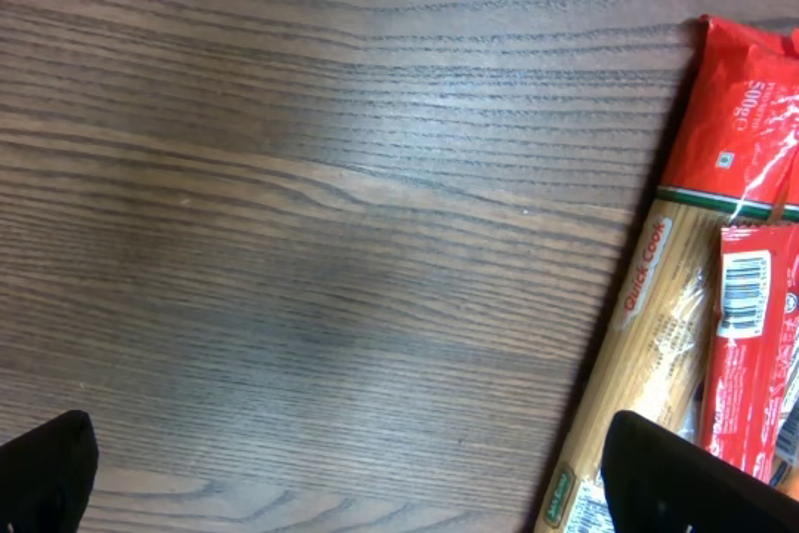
If the gripper moves 63 millimeters in the direction it points, is it still short of the barcode near (746, 267), or not? (yes/no)
Yes

Check whether the barcode near (746, 267) lies right of the TCP. (yes/no)
Yes

